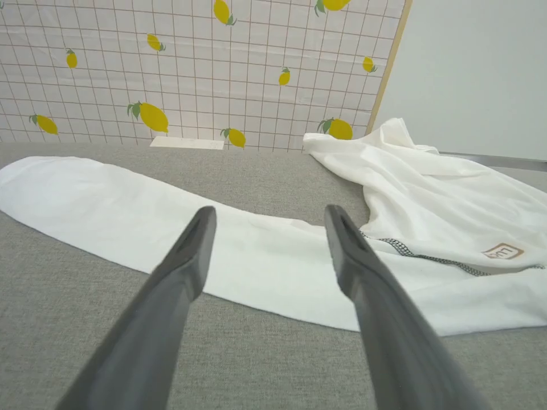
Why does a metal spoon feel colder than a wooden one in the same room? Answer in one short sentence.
Metal conducts heat away from your hand faster than wood does.

depth from camera for the point at (x=263, y=49)
0.750 m

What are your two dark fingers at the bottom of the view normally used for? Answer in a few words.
Grasping and holding objects

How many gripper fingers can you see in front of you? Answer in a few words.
Two gripper fingers

Kindly provide the distance between the lemon-patterned grid panel located at (x=152, y=68) and the point at (x=517, y=65).
1.247 m

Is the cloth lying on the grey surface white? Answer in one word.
Yes

Relative to the camera, is the spot located at (x=125, y=211) farther off than the lemon-patterned grid panel located at (x=152, y=68)?
No

